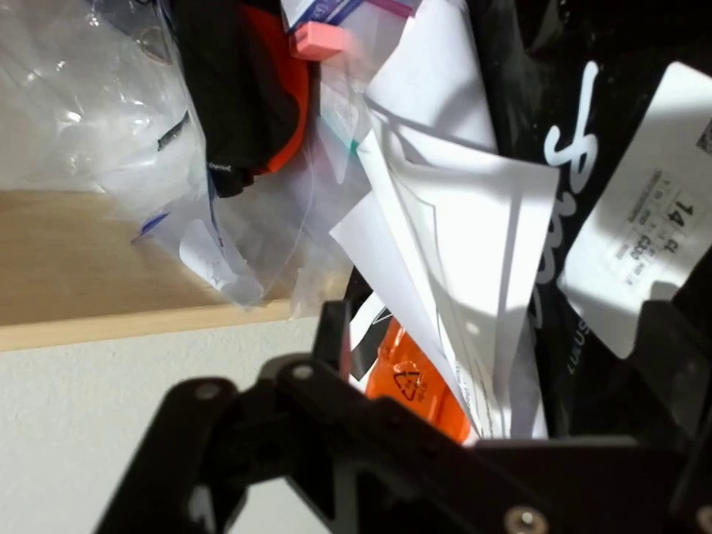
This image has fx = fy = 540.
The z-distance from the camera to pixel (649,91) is 0.180 m.
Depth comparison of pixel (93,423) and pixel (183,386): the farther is pixel (93,423).
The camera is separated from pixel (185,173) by 0.494 m.
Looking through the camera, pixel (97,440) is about 0.699 m away.
